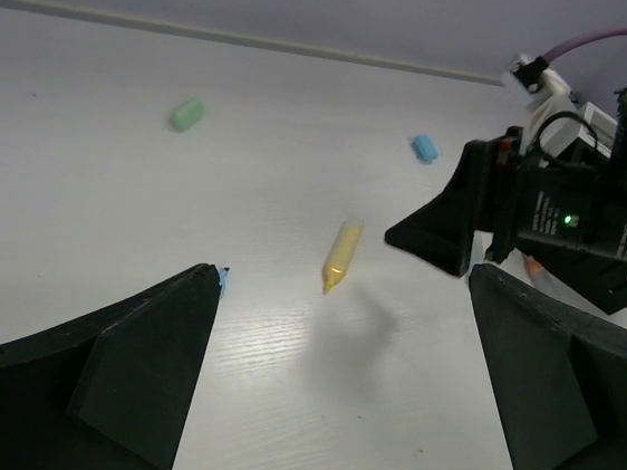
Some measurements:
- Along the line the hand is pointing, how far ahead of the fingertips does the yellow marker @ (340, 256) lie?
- Approx. 191 mm.
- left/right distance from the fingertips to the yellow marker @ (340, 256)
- Roughly 14 mm left for the yellow marker @ (340, 256).
